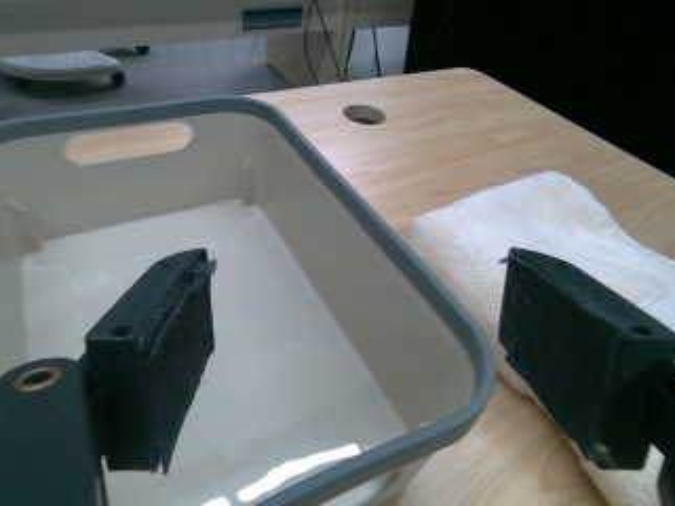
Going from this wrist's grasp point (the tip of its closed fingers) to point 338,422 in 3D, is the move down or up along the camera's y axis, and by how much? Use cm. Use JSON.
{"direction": "down", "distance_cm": 8.4}

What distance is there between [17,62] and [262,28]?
2.892ft

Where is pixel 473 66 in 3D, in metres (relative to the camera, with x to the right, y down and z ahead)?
(0.389, -0.537, 1.333)

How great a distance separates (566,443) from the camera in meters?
0.257

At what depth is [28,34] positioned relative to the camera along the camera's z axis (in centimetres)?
110.6

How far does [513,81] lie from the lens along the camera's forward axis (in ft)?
4.042

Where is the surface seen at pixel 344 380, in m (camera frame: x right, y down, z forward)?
(0.004, 0.073, 0.263)

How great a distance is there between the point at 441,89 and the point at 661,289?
403 mm

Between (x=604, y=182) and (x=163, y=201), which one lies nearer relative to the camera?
(x=163, y=201)

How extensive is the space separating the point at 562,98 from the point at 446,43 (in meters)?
0.425

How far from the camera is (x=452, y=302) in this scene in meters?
0.200

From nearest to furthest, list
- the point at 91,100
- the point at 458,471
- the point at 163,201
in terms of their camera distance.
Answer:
the point at 458,471 < the point at 163,201 < the point at 91,100

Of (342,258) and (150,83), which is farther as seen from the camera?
(150,83)

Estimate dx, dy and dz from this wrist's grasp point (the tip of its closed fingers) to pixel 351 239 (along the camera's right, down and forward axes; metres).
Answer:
(0.004, -0.014, 0.143)

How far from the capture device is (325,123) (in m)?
0.493

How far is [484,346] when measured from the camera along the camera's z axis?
185 mm

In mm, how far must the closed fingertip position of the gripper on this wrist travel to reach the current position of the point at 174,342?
49

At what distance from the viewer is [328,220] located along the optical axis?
27.4cm

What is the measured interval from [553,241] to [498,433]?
0.134 m

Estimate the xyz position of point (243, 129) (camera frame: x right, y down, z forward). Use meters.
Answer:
(-0.068, -0.090, 0.328)

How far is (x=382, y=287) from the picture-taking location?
0.782 feet

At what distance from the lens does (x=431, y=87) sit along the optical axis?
606 millimetres

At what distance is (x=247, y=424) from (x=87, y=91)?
177.8 cm

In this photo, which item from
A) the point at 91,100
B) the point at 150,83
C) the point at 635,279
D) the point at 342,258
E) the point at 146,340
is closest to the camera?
the point at 146,340

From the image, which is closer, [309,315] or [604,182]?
[309,315]

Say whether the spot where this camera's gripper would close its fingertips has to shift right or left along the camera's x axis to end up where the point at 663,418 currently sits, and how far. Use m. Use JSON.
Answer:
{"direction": "right", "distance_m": 0.044}

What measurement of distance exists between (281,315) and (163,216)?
0.130m
